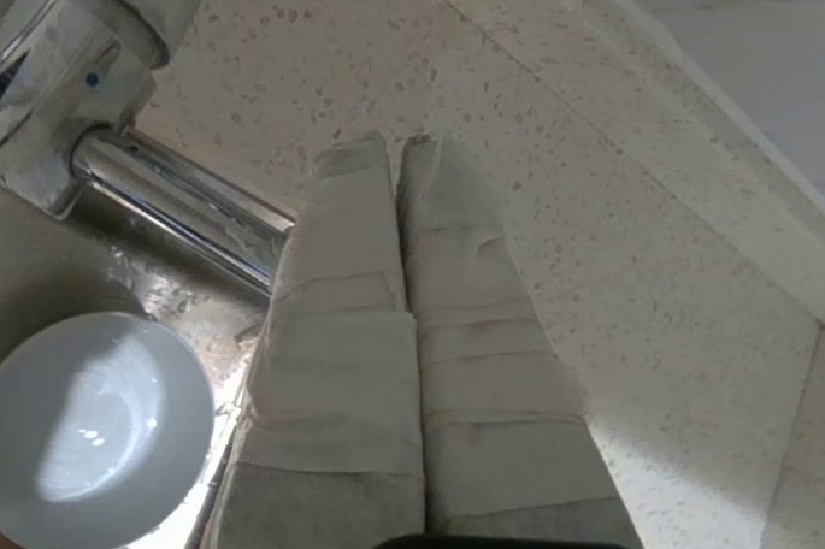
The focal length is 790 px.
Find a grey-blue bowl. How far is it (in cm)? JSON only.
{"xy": [90, 430], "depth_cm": 39.1}
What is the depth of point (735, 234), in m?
0.33
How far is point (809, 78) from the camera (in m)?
0.23
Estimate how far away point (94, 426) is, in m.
0.39
